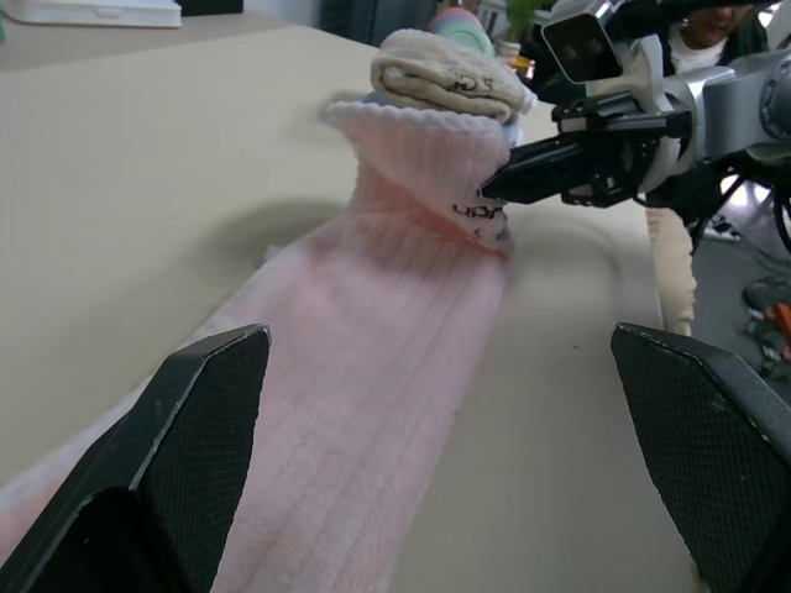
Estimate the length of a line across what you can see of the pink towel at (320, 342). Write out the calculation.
Real size ≈ 12.4 cm
Edges: (226, 304), (461, 399)
Size in the image = √((461 − 226)² + (399 − 304)²) = 253 px
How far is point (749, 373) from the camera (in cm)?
7.0
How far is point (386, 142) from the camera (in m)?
0.276
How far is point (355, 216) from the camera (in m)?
0.327
